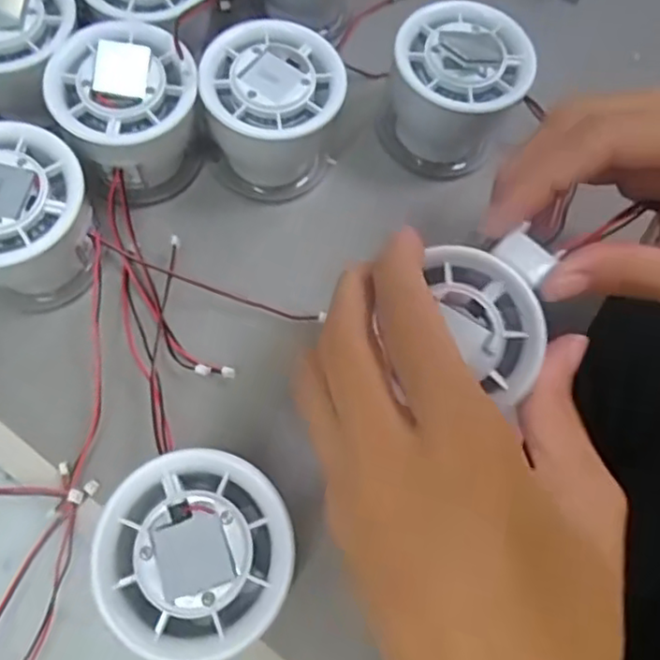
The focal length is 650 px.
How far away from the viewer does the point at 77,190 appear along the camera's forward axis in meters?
0.23

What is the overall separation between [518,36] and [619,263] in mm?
117

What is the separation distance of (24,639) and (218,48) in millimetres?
229

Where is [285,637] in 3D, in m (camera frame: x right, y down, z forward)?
(-0.016, 0.106, 0.234)

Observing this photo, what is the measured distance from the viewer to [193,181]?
0.29 metres

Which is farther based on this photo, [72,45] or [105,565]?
[72,45]

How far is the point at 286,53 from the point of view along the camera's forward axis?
25.5 cm

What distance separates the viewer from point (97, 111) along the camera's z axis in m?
0.24

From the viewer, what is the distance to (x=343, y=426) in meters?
0.18

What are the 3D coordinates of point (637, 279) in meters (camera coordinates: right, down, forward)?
(0.100, -0.017, 0.215)

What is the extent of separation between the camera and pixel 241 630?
188 millimetres

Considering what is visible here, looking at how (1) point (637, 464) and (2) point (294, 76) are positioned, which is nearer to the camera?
(2) point (294, 76)

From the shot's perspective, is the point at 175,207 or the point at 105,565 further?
the point at 175,207

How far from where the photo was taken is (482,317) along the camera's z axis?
8.40 inches

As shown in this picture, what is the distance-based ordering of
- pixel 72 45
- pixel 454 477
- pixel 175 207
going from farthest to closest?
1. pixel 175 207
2. pixel 72 45
3. pixel 454 477

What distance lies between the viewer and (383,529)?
0.544 feet

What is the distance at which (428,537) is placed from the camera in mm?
163

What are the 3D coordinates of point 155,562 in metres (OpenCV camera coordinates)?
(-0.050, 0.066, 0.189)

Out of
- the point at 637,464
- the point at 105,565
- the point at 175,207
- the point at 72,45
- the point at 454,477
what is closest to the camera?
the point at 454,477

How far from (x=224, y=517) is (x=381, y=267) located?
9.0cm

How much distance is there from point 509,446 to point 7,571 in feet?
0.60

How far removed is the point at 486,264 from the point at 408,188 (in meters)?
0.10

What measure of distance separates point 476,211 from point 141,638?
0.722ft
